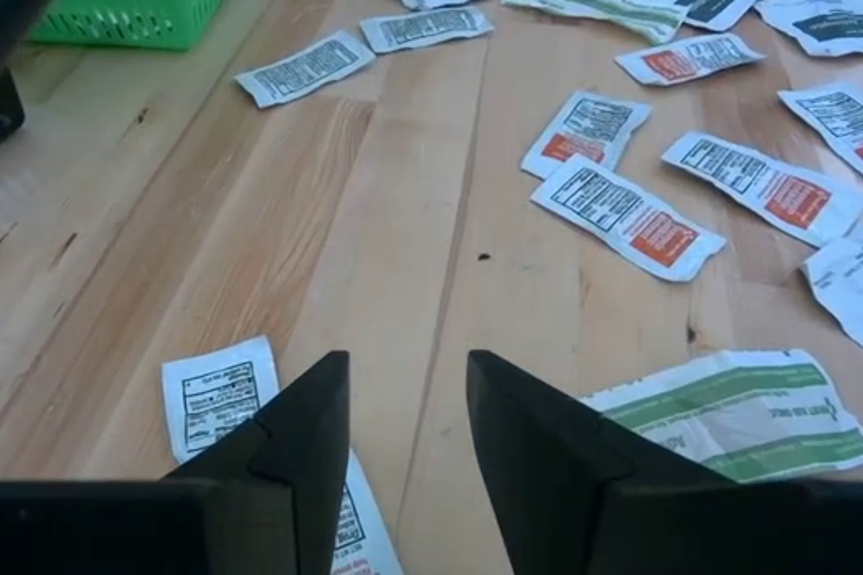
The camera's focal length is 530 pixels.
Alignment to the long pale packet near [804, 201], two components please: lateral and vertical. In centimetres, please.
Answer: Right 15.0 cm, up 1.9 cm
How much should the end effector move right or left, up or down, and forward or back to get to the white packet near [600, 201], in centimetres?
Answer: Right 7.7 cm, up 1.8 cm, forward 9.8 cm
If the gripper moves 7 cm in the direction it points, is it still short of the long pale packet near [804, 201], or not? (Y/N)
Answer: Y
